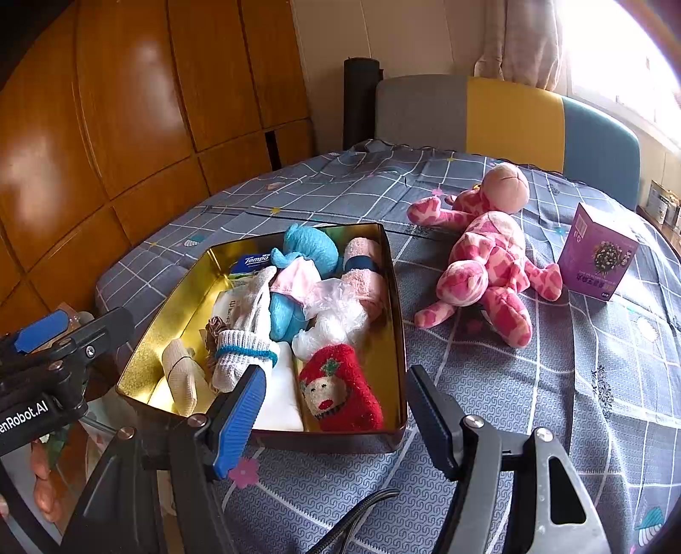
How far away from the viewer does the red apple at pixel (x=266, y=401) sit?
I can't spot any red apple.
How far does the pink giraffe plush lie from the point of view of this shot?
The camera is separated from the pink giraffe plush by 22.6 centimeters.
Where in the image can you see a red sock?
(x=341, y=388)
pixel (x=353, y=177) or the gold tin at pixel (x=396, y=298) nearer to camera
Looking at pixel (x=353, y=177) and the gold tin at pixel (x=396, y=298), what sits nearer the lens is the gold tin at pixel (x=396, y=298).
